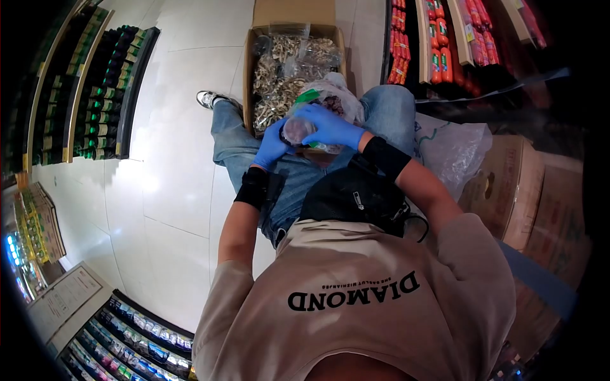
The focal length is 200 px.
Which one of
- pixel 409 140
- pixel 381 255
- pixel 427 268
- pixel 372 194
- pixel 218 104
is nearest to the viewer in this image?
pixel 427 268

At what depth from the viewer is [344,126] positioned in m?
0.421

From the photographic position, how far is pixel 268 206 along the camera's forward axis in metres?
0.499

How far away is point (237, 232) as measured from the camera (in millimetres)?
402

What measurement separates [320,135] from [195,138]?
2.775 ft

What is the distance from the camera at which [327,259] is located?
0.338 meters

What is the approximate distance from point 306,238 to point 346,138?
0.779 feet

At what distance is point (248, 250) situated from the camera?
40.7 centimetres

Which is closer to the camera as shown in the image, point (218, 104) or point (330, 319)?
point (330, 319)

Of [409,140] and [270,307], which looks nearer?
[270,307]

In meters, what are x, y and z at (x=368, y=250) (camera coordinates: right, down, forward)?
(0.121, 0.103, 0.315)

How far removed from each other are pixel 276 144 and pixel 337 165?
176 millimetres

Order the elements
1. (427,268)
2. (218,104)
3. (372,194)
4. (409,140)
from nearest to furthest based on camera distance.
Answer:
(427,268)
(372,194)
(409,140)
(218,104)

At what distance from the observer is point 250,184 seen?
485 millimetres

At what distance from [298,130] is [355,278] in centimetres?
41.0

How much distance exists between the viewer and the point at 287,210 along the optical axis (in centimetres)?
49.3

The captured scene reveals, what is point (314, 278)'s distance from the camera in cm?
28.3

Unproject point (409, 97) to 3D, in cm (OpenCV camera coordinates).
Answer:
(32.7, -27.6, 46.4)

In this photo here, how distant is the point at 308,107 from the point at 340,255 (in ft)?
1.175

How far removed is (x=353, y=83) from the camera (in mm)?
925

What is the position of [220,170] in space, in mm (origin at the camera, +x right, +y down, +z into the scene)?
(-454, -117, 1061)

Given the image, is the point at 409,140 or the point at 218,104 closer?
the point at 409,140

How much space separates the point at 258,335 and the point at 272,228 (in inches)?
12.62
